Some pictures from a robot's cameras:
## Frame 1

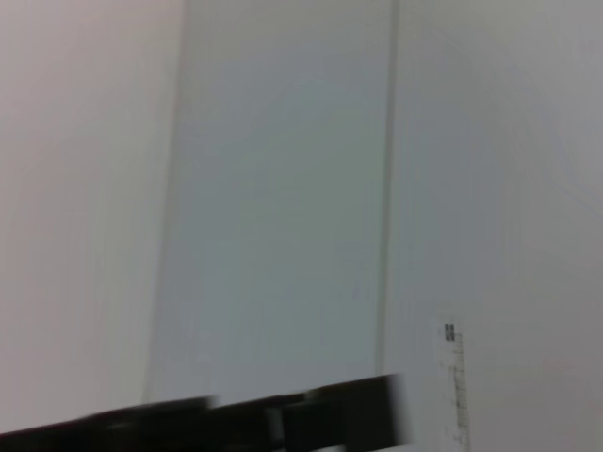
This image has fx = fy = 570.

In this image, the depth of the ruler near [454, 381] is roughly 0.426 metres.
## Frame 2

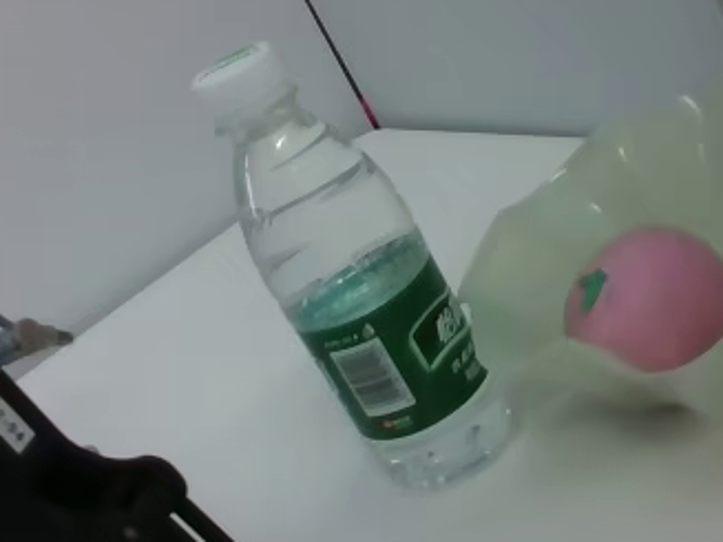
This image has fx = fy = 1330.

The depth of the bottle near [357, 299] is 0.481 metres.
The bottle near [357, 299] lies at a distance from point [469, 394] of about 0.060 metres.
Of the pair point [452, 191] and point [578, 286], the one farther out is point [452, 191].
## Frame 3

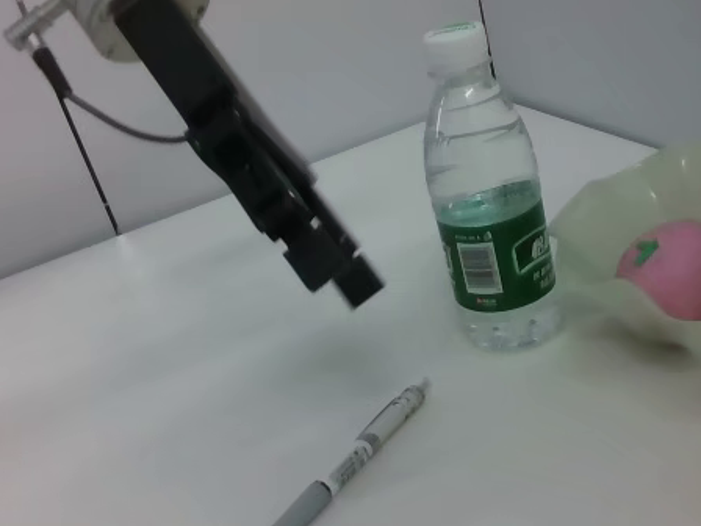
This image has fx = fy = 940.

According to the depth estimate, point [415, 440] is 0.482 metres from the camera.
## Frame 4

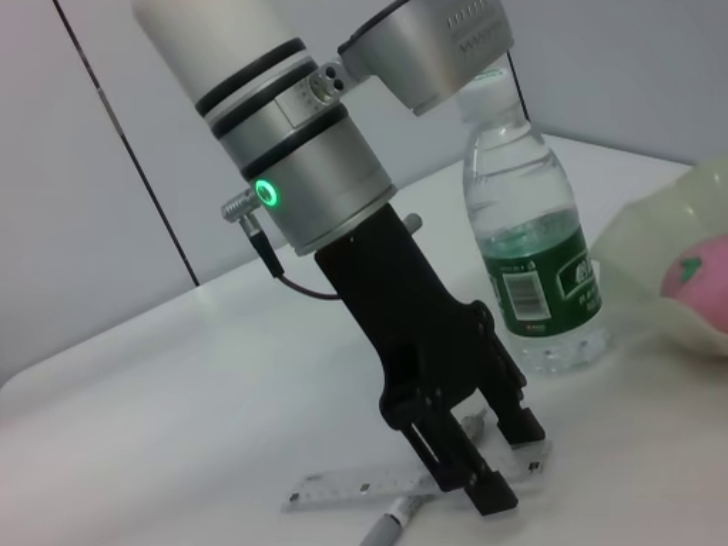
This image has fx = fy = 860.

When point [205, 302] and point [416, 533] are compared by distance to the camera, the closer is point [416, 533].
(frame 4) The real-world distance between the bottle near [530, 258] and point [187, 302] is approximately 0.454 metres.
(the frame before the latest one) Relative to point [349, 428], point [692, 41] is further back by 0.151 metres.
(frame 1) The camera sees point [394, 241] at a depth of 0.487 metres.
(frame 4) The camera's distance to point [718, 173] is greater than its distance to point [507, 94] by 0.099 metres.
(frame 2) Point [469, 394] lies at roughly 0.503 metres from the camera.
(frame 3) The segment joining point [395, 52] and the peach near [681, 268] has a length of 0.522 metres.
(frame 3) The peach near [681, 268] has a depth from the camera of 0.466 metres.
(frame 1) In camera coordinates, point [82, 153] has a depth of 0.732 metres.
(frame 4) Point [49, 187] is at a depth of 0.806 metres.
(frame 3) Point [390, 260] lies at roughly 0.686 metres from the camera.
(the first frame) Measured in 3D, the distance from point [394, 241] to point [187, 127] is 0.400 metres.
